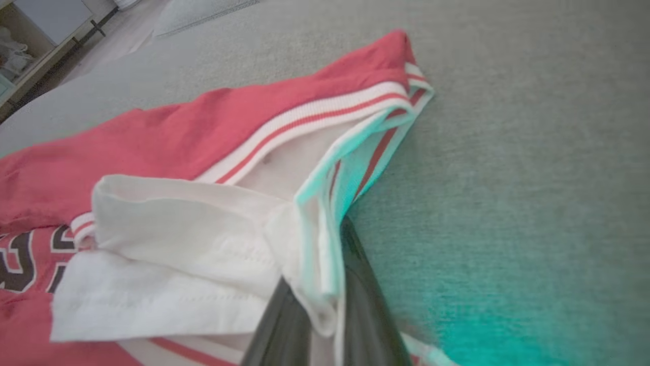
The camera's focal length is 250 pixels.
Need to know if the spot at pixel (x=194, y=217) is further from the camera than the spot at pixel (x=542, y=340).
yes

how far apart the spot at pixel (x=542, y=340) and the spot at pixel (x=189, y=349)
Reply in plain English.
Around 0.115 m, point to point.

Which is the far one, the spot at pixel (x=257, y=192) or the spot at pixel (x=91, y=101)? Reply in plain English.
The spot at pixel (x=91, y=101) sits farther back.

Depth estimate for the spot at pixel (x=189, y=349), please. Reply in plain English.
Around 0.089 m.

